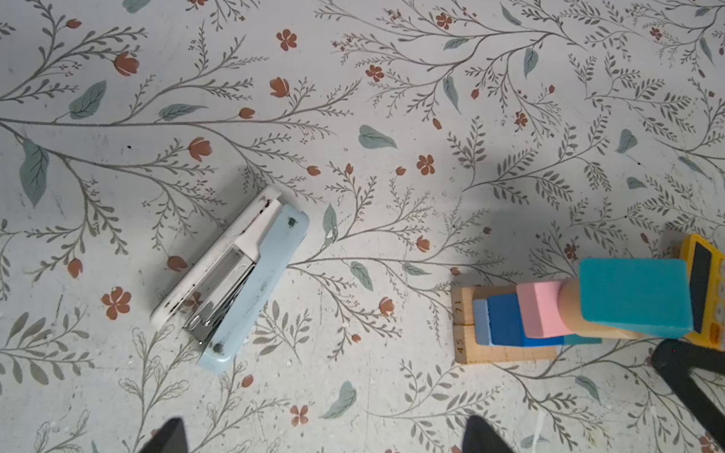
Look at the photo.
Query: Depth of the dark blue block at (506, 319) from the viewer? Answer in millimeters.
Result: 260 mm
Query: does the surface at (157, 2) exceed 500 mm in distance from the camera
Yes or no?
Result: No
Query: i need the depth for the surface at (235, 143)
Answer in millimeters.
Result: 268 mm
